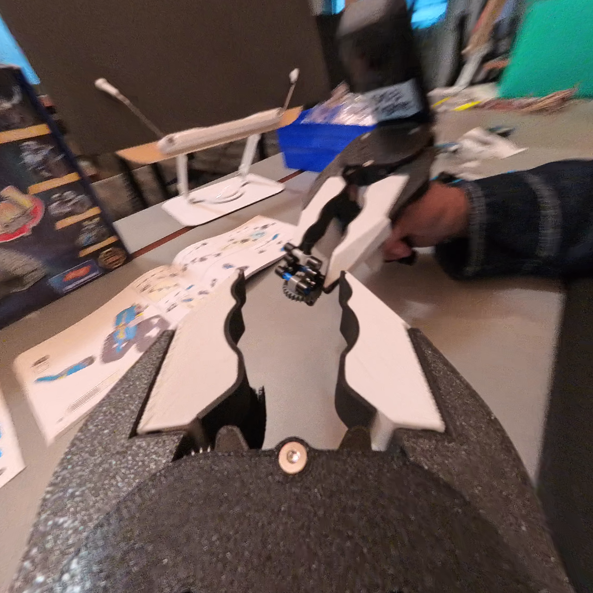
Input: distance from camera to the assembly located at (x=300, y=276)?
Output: 170 mm
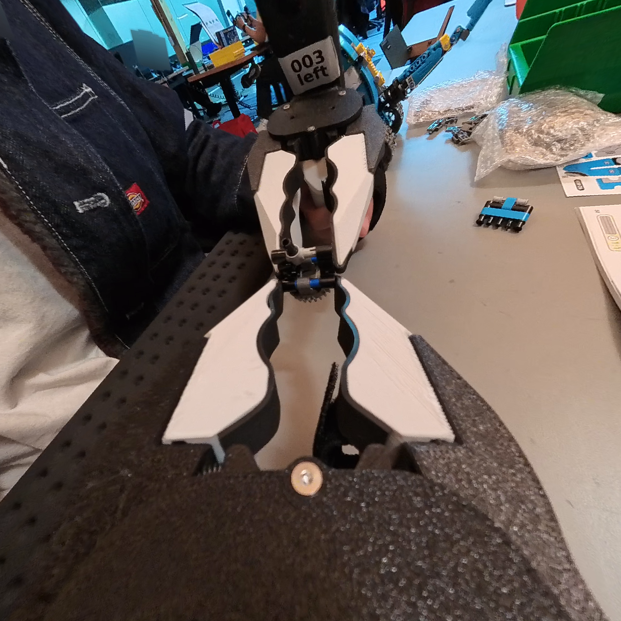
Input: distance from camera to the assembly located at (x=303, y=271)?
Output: 145 mm
